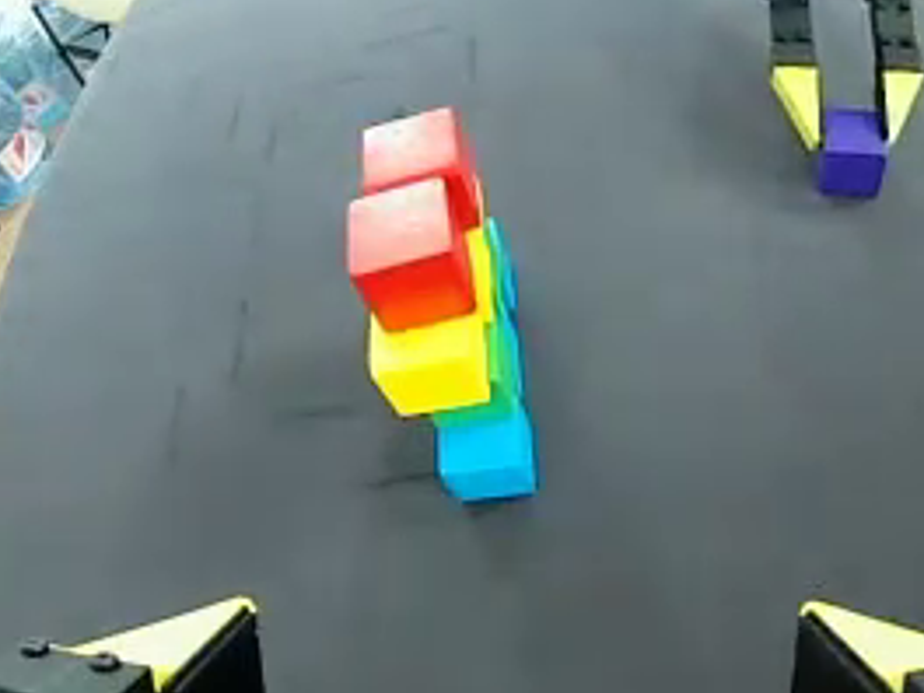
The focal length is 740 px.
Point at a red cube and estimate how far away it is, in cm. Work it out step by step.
Position in the image: (407, 267)
Endpoints: (390, 192), (426, 323)
Size in pixels = sqrt((426 - 390)**2 + (323 - 192)**2) = 136 px
Actual size ~ 4.0 cm
Depth = focal length * actual size / size in pixels = 740 * 4.0 / 136 = 21.8 cm
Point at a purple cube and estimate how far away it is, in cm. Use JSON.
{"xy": [852, 155], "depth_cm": 30.6}
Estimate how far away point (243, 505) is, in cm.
30.2
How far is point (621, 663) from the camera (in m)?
0.24
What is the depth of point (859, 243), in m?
0.31
